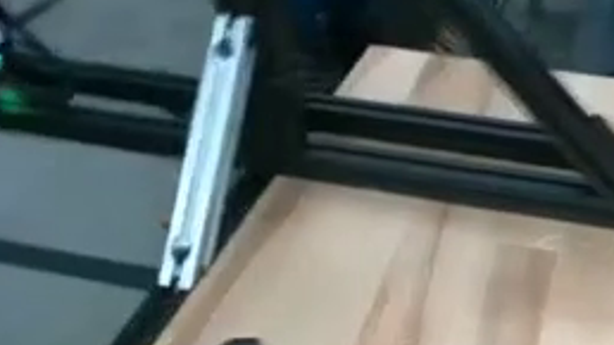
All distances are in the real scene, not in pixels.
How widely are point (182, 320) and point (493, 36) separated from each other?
0.219 metres

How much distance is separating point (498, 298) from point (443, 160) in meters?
0.115

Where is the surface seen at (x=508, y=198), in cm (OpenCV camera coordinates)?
(12.1, 1.5, 45.4)

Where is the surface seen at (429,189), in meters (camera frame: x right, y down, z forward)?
(0.076, 0.010, 0.472)

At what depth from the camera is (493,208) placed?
0.459m

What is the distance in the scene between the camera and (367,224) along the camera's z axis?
0.460 meters

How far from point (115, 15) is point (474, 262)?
8.148ft

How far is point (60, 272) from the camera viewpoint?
172.1 cm

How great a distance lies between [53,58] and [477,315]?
0.373m

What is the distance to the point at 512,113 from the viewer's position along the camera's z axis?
535 millimetres

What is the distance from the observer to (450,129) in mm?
502

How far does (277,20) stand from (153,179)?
1.549 m

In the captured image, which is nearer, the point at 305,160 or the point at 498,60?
the point at 498,60

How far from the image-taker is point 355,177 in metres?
0.491

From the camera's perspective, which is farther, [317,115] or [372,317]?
[317,115]

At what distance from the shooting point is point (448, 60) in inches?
24.09

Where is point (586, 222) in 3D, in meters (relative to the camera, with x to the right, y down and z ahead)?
(0.166, 0.029, 0.438)

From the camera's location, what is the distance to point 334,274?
1.405 feet

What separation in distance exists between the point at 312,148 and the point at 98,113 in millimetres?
155

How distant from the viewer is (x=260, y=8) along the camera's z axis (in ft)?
1.466
